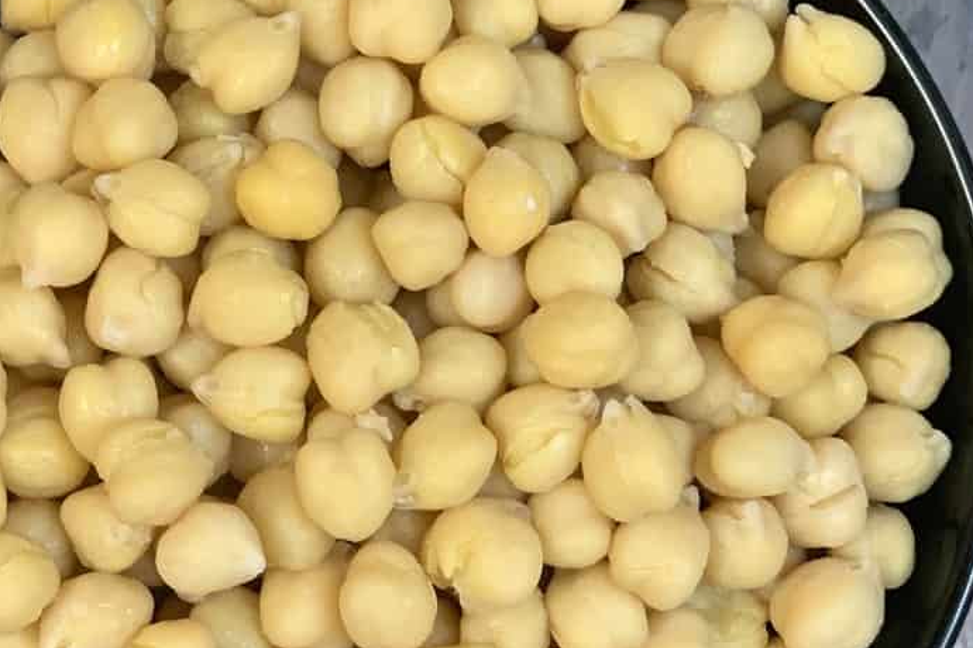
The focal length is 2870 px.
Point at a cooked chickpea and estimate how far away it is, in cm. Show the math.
Pixel: (485, 554)
Opposite edges: (425, 536), (542, 569)
Apparent size = sqrt((542 - 425)**2 + (569 - 536)**2) = 122 px
Actual size ~ 1.4 cm
Depth = focal length * actual size / apparent size = 2870 * 1.4 / 122 = 32.9 cm
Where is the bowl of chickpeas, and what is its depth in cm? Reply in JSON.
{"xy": [382, 393], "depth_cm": 33.8}
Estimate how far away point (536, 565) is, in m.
0.34
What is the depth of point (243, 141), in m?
0.35
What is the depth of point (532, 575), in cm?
33.7
